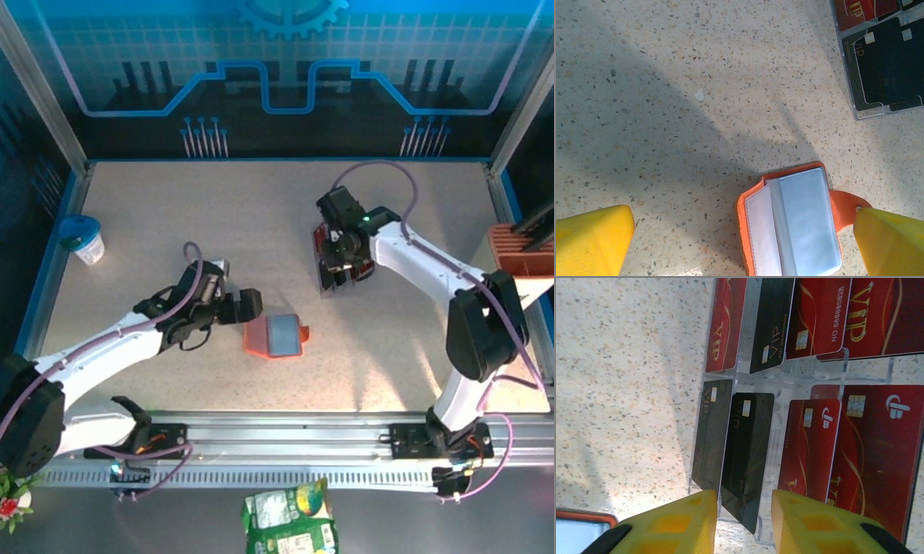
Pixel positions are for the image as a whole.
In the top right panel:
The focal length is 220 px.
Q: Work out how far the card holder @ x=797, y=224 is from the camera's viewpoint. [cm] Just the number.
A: 19.1
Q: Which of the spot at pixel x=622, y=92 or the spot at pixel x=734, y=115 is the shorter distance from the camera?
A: spot at pixel x=622, y=92
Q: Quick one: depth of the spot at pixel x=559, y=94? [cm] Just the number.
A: 14.3
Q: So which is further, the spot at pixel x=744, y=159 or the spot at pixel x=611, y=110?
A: spot at pixel x=744, y=159
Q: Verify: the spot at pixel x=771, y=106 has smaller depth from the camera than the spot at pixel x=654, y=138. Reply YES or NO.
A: NO
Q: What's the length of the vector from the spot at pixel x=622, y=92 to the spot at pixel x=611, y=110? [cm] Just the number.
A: 1.5
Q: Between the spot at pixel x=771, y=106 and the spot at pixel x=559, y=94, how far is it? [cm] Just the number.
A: 16.0
